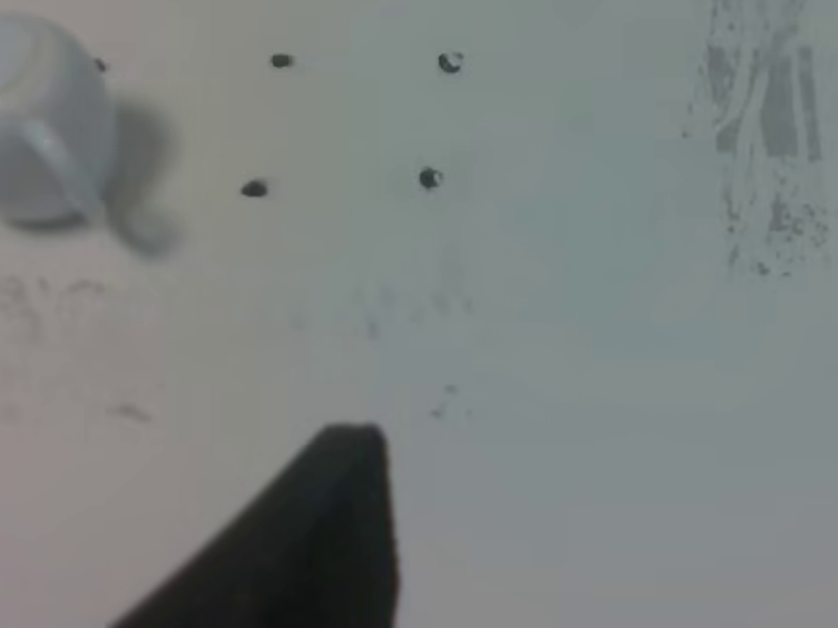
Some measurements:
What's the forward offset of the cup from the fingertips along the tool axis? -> 306 millimeters
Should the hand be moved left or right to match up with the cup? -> Left
